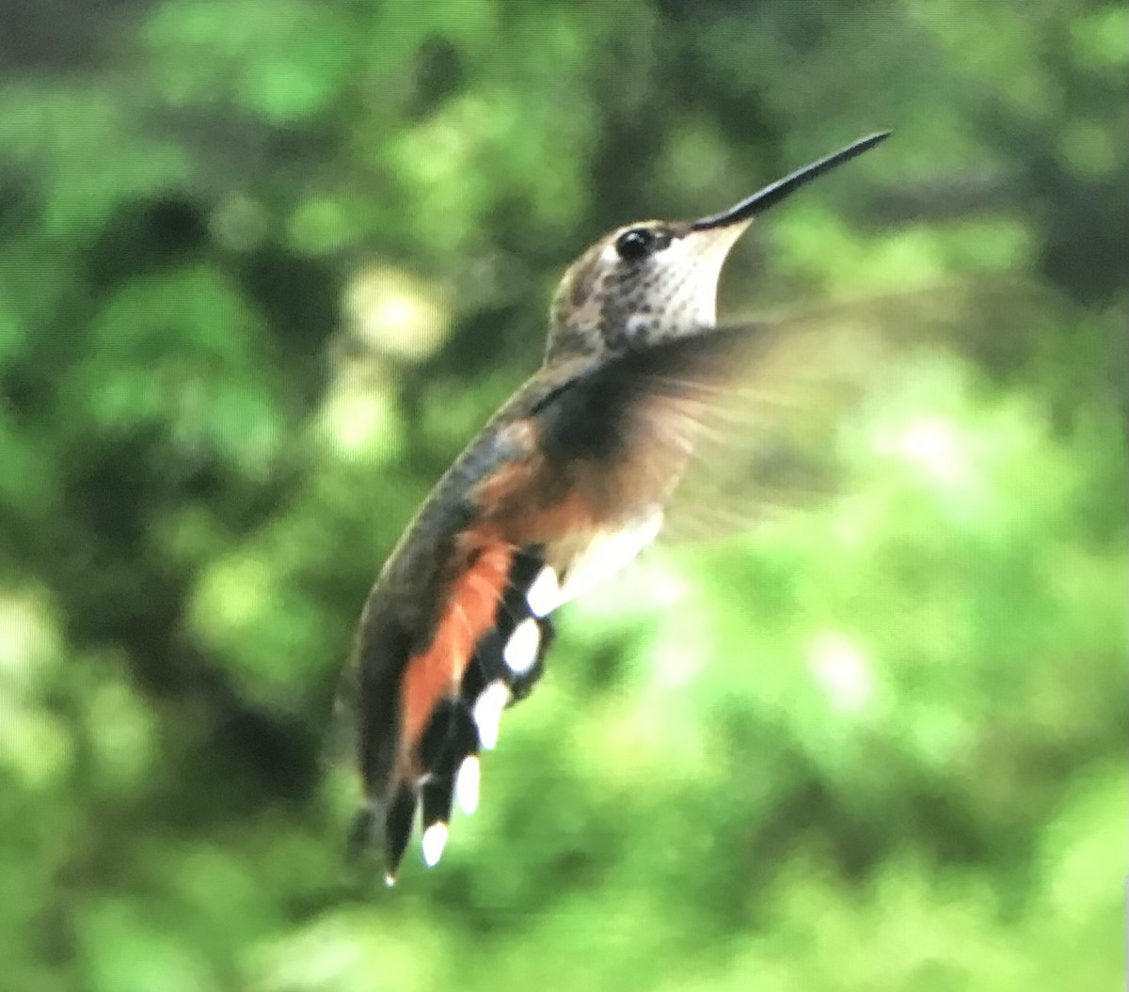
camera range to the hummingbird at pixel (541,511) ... 179 mm.
